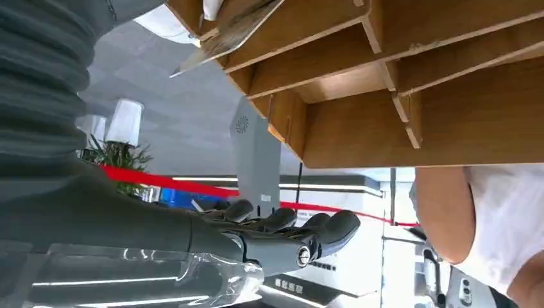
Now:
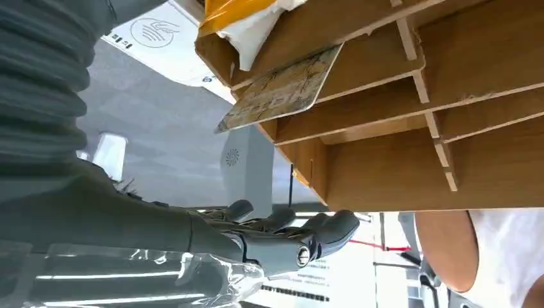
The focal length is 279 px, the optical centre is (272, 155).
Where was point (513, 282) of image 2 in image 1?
[508, 256]
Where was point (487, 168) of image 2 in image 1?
[452, 126]
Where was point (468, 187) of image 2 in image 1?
[432, 145]
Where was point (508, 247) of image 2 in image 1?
[506, 223]
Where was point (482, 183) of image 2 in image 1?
[445, 141]
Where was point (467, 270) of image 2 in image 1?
[462, 244]
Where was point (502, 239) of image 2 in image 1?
[502, 214]
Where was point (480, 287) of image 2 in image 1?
[474, 260]
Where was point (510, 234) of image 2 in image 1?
[510, 210]
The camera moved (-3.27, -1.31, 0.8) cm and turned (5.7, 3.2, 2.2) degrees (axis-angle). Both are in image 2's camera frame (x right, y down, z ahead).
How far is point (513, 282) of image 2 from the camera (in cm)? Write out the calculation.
Same point in image 1: (508, 256)
Lens distortion: small
With the camera's turn undone = (508, 256) rotated by (-5.7, -3.2, -2.2) degrees = (495, 274)
Shift in x = 495 − 513 = -18 px
Pixels from centre = 495 − 272 = 223 px
Depth = (focal length × move right − pixels from centre × move ahead) / shift = (279 × (-3.27) − 223 × 0.8) / (-18) = (-912.33 − 178.4) / (-18) = -1090.73 / (-18) = 60.6 cm
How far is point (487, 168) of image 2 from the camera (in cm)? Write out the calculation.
Same point in image 1: (452, 126)
Lens distortion: small
With the camera's turn undone = (452, 126) rotated by (-5.7, -3.2, -2.2) degrees = (429, 148)
Shift in x = 429 − 487 = -58 px
Pixels from centre = 429 − 272 = 157 px
Depth = (focal length × move right − pixels from centre × move ahead) / shift = (279 × (-3.27) − 157 × 0.8) / (-58) = (-912.33 − 125.6) / (-58) = -1037.93 / (-58) = 17.9 cm
